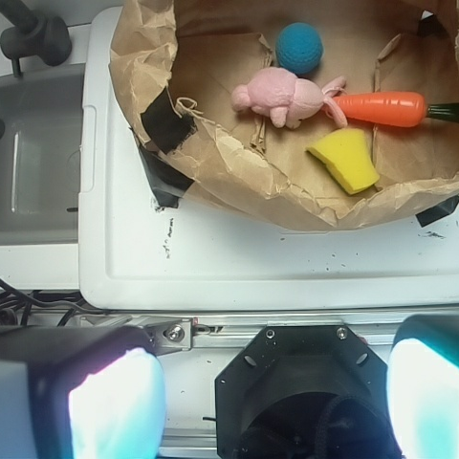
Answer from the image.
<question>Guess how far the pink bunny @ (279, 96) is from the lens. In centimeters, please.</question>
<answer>About 25.4 centimeters from the camera.</answer>
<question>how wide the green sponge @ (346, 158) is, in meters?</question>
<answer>Close to 0.057 meters.</answer>
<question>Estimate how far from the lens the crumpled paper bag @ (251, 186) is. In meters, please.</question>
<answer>That's 0.165 meters.</answer>
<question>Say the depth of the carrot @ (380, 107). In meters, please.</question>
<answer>0.263 meters, roughly.</answer>
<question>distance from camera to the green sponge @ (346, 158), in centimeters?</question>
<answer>It's roughly 26.3 centimeters from the lens.</answer>
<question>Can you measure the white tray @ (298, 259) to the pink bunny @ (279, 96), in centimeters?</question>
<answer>Looks like 13.9 centimeters.</answer>
